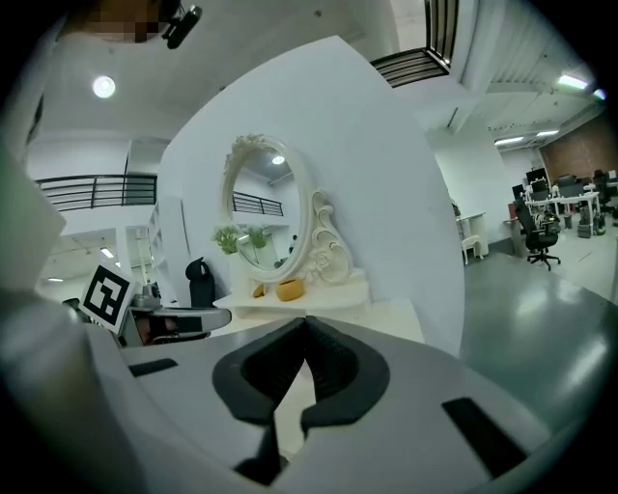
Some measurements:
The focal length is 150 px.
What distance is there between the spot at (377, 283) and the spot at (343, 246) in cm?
It's about 16.3 cm.
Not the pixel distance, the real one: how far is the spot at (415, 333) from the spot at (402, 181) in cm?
Just about 40.6 cm.
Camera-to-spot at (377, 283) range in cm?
43.5 cm.
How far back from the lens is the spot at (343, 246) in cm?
About 44.4 cm from the camera.
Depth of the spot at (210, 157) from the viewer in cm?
It's roughly 82.7 cm from the lens.
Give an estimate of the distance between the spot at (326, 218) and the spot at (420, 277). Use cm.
Around 34.7 cm.
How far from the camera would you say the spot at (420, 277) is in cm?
The depth is 37.3 cm.
